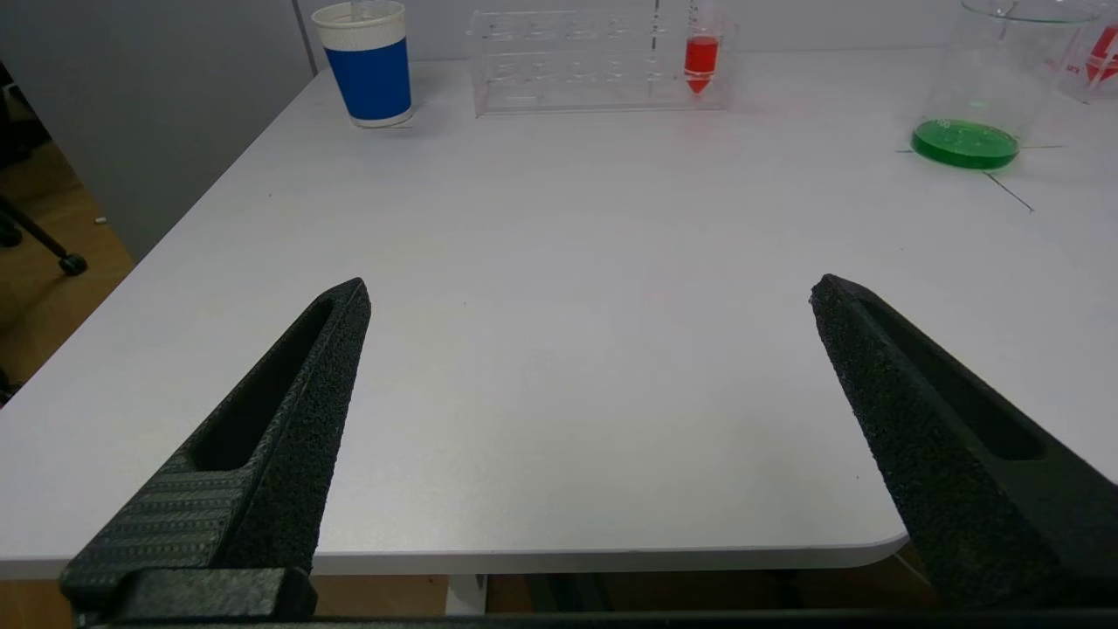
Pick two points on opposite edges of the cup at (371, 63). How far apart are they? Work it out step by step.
Real size ≈ 6.7 cm
Endpoints: (331, 67), (407, 61)
Apparent size = √((407 - 331)² + (67 - 61)²) = 76 px
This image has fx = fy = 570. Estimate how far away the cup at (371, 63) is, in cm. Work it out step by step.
Distance = focal length · real size / apparent size = 570 · 6.7 / 76 = 50.2 cm
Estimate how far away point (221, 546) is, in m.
0.07
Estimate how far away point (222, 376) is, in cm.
29.5
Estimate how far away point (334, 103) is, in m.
0.59
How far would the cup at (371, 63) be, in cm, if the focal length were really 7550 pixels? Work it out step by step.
Distance = focal length · real size / apparent size = 7550 · 6.7 / 76 = 665.6 cm
